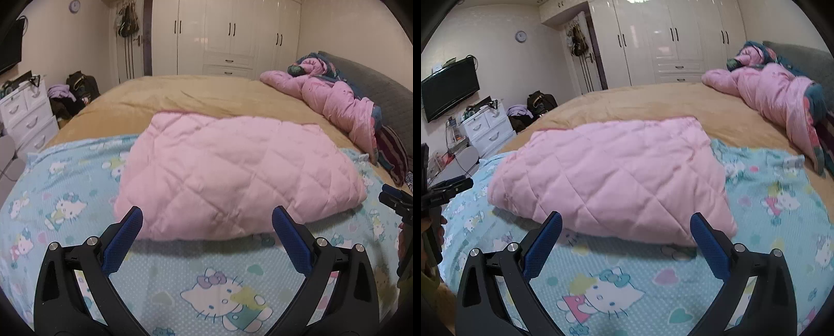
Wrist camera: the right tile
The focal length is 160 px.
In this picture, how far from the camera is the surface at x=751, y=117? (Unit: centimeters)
roughly 53.6 cm
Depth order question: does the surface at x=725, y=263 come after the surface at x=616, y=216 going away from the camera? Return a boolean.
false
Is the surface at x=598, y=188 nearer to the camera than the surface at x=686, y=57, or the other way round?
the surface at x=598, y=188
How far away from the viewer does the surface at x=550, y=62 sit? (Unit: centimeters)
roughly 223.4 cm
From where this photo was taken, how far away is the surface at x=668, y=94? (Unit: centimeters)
roughly 97.5 cm
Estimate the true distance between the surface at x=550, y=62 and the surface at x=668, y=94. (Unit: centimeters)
roughly 260.3 cm
